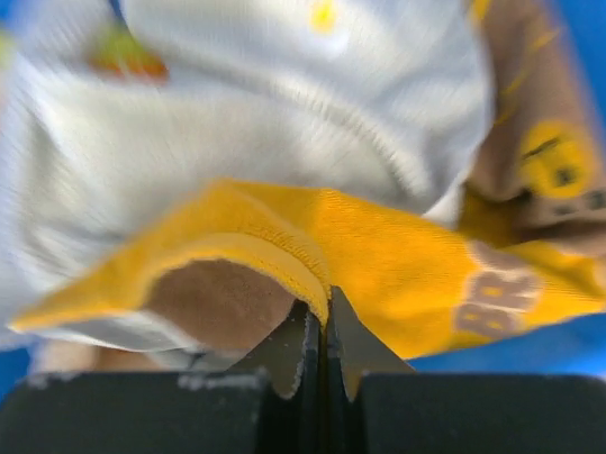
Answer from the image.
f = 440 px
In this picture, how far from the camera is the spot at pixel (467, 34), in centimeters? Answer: 29.7
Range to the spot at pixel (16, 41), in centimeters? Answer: 25.7
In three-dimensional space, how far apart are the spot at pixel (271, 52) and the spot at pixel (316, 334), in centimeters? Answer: 21.0
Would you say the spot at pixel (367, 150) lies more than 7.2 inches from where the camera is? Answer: yes
